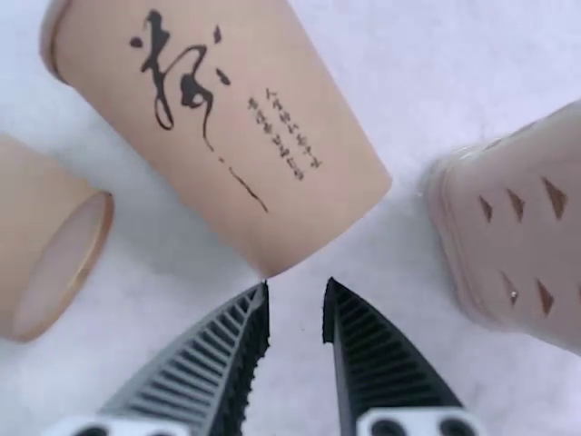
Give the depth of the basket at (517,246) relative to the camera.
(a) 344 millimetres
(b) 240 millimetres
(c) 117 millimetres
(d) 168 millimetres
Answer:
(c) 117 millimetres
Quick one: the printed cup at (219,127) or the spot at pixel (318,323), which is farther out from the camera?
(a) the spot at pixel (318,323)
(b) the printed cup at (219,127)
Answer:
(a) the spot at pixel (318,323)
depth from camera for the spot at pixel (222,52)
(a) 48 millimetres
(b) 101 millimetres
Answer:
(b) 101 millimetres
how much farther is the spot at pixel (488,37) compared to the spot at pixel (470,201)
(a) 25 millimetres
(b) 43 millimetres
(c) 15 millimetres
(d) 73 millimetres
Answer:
(a) 25 millimetres
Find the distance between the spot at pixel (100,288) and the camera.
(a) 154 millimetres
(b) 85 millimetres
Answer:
(a) 154 millimetres
